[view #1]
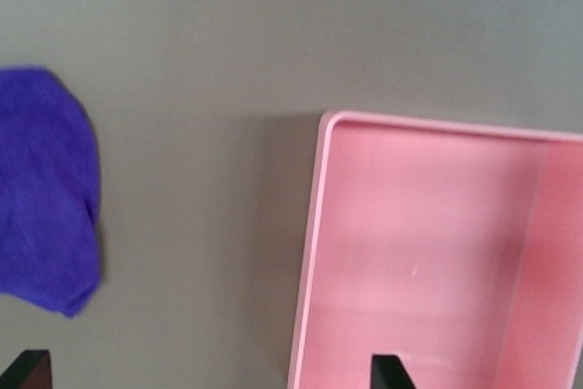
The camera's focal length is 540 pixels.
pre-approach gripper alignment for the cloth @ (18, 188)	left 204 mm / up 1 mm
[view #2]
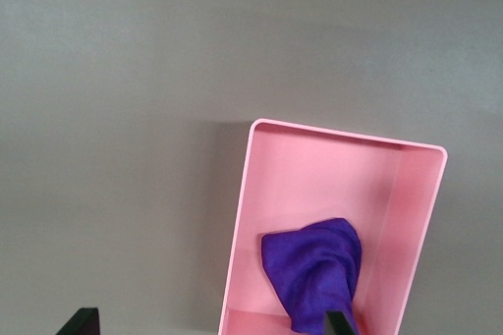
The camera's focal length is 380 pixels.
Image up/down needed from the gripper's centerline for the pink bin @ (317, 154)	up
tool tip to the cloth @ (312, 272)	429 mm
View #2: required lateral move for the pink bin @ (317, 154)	right
